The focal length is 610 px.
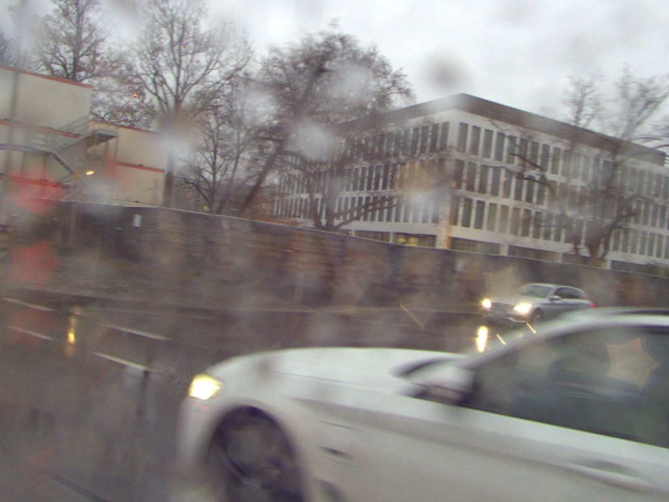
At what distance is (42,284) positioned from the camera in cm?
1486

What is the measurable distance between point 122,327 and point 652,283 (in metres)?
31.8

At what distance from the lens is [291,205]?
23.0m

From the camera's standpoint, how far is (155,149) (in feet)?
161

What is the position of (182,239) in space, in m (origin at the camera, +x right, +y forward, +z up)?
(-5.34, 21.38, 0.38)

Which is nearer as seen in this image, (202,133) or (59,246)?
(59,246)

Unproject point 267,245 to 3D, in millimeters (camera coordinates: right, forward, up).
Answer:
(-2340, 21163, 201)

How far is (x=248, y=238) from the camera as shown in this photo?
68.3 feet

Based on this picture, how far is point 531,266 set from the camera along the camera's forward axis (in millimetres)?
28799

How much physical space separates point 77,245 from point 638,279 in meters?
28.2

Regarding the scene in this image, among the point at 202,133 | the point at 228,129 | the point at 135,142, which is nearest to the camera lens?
the point at 228,129

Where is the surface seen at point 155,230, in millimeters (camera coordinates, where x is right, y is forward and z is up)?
(-6477, 22029, 717)

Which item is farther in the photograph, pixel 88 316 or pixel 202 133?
pixel 202 133

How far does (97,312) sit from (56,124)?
1033 inches

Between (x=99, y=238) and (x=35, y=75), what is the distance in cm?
1375

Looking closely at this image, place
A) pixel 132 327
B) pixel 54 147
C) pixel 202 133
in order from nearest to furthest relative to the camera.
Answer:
pixel 132 327, pixel 54 147, pixel 202 133

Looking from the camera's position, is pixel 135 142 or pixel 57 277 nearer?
pixel 57 277

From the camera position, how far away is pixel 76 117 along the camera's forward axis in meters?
34.4

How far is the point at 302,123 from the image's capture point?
23.9 m

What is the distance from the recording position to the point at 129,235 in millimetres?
22989

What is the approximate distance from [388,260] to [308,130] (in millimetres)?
5801

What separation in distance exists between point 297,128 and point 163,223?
5716 mm

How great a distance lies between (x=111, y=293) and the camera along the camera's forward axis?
1465cm
